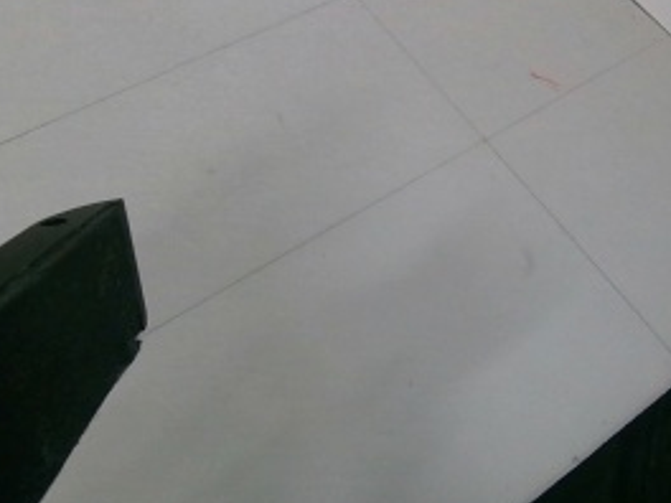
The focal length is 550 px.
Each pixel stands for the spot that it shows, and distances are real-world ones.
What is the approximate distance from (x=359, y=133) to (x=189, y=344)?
0.098m

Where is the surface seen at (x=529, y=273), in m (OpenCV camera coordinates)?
(0.067, 0.007, 0.186)

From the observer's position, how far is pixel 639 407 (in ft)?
0.545

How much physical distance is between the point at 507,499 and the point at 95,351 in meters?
0.127

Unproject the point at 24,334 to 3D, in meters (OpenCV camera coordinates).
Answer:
(-0.036, 0.010, 0.065)

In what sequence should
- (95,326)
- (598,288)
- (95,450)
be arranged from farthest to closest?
(598,288), (95,450), (95,326)

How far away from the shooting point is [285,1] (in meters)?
0.240

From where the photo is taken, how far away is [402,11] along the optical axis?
0.781 feet

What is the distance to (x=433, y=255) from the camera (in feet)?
0.619

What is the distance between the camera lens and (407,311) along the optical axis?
0.180 metres

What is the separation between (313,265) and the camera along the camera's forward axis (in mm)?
187

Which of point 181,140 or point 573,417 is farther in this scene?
point 181,140

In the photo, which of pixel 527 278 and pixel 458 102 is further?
pixel 458 102

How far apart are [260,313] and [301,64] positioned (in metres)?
0.105

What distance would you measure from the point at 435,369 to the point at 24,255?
12.8 centimetres

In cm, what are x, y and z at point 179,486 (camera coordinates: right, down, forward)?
(-4.4, 6.7, 15.7)

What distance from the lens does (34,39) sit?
22.9 centimetres

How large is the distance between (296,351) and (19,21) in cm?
17.8

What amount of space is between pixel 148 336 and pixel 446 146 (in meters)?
0.125

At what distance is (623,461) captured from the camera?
0.161 meters

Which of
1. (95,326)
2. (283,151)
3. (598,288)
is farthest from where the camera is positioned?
(283,151)

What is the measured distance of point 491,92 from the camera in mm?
220
